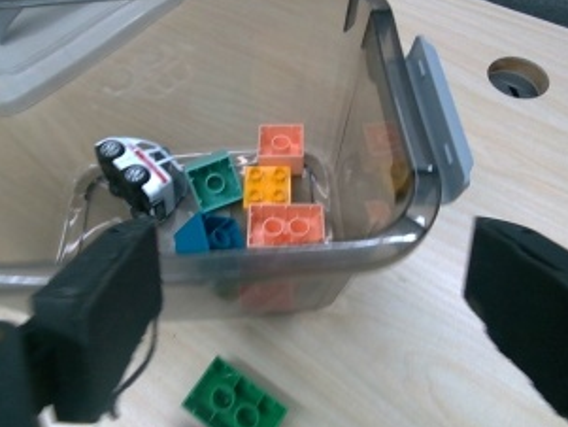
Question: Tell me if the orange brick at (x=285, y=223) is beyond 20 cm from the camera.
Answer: Yes

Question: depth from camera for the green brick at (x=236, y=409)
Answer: Roughly 21.3 cm

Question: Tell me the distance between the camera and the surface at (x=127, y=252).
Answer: Roughly 8.0 cm

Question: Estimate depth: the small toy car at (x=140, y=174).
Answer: Roughly 25.4 cm

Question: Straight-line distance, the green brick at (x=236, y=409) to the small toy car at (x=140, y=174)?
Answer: Roughly 14.8 cm

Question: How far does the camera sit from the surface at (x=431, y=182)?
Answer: Roughly 15.0 cm

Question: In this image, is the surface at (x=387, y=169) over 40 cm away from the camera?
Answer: No

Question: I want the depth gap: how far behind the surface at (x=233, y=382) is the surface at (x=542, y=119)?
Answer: Roughly 10.2 cm

